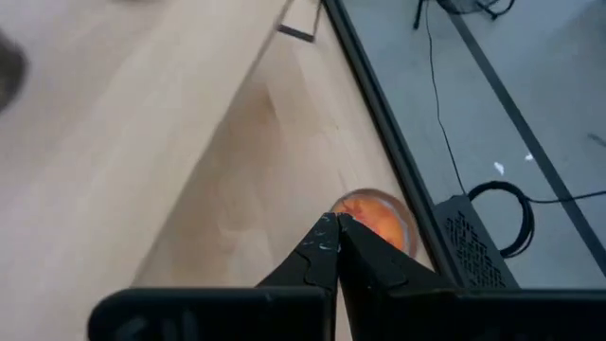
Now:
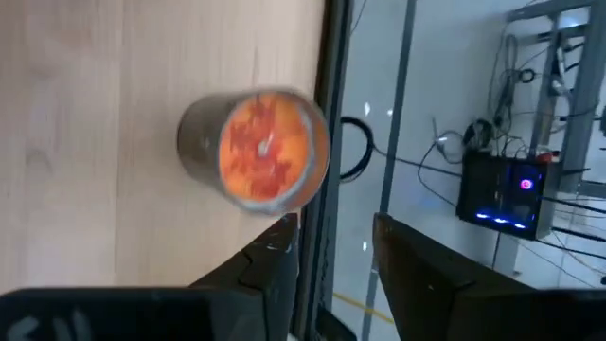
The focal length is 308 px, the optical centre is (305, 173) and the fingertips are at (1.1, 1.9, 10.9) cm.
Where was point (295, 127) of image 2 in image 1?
[382, 212]
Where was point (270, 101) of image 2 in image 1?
[353, 202]
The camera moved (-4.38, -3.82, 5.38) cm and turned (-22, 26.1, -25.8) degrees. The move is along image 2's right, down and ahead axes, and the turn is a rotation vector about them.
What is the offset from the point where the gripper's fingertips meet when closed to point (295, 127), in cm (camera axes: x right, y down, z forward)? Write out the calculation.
Match in image 1: (382, 212)
Lens distortion: small
Without the rotation = (382, 212) rotated by (22, -26.1, 25.8) degrees = (245, 92)
Shift in x = 245 - 295 = -50 px
Pixels from centre = 245 - 305 = -60 px
Depth = (focal length * move right - pixels from centre * move ahead) / shift = (308 * (-4.38) - (-60) * 5.38) / (-50) = (-1349.04 - (-322.8)) / (-50) = -1026.24 / (-50) = 20.5 cm
Right of the camera = (x - centre x) * depth / focal length = (295 - 305) * 20.5 / 308 = -0.7 cm
Down from the camera = (y - centre y) * depth / focal length = (127 - 173) * 20.5 / 308 = -3.1 cm
From the fingertips = (right, down, depth) - fingertips = (-0.7, -3.1, 20.5) - (1.1, 1.9, 10.9) = (-1.8, -5.0, 9.6) cm
Between the fingers? no
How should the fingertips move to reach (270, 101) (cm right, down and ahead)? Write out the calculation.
Match in image 1: (353, 202)
Lens distortion: small
Without the rotation = (353, 202) rotated by (22, -26.1, 25.8) degrees = (221, 68)
Shift in x = 221 - 270 = -49 px
Pixels from centre = 221 - 305 = -84 px
Depth = (focal length * move right - pixels from centre * move ahead) / shift = (308 * (-4.38) - (-84) * 5.38) / (-49) = (-1349.04 - (-451.92)) / (-49) = -897.12 / (-49) = 18.3 cm
Right of the camera = (x - centre x) * depth / focal length = (270 - 305) * 18.3 / 308 = -2.1 cm
Down from the camera = (y - centre y) * depth / focal length = (101 - 173) * 18.3 / 308 = -4.3 cm
From the fingertips = (right, down, depth) - fingertips = (-2.1, -4.3, 18.3) - (1.1, 1.9, 10.9) = (-3.2, -6.2, 7.4) cm
Between the fingers? no
